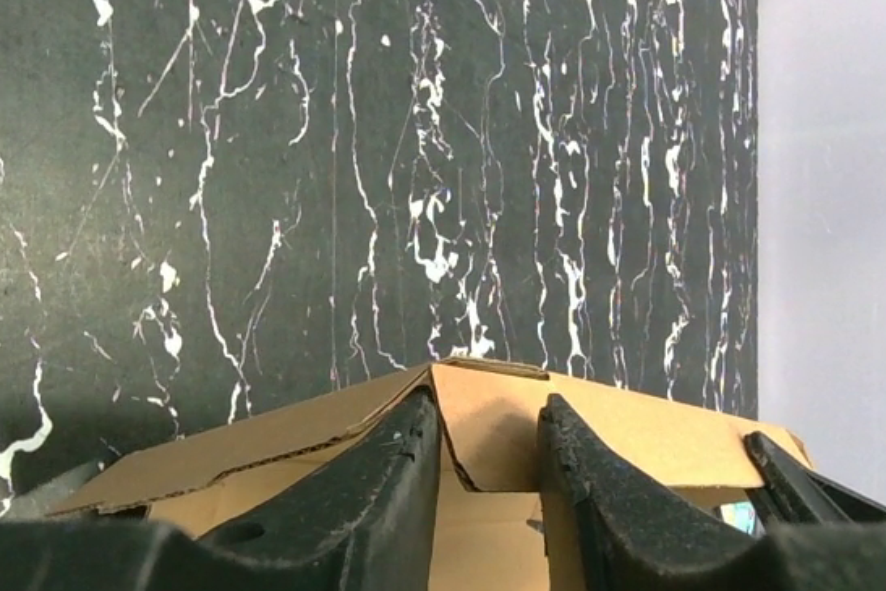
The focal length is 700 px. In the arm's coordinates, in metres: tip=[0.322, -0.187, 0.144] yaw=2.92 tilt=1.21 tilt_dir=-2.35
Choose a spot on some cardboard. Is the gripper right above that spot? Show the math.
Cardboard: pixel (209, 475)
Where the gripper would land: (472, 406)
Error right in the image ≈ -0.017 m
Error up in the image ≈ -0.020 m
Image right, in the arm's axes = (cos(yaw), sin(yaw)) = (cos(2.92), sin(2.92)) = (-0.976, 0.220)
Image up, in the arm's axes = (-sin(yaw), cos(yaw)) = (-0.220, -0.976)
Move = error right × image right + error up × image up = -0.017 × (-0.976, 0.220) + (-0.020) × (-0.220, -0.976) = (0.021, 0.016) m
Goal = tip + move = (0.322, -0.187) + (0.021, 0.016) = (0.343, -0.171) m
Distance to move = √(0.021² + 0.016²) = 0.026 m
Lined up (within 0.02 m)? 0.026 ≥ 0.02, so no
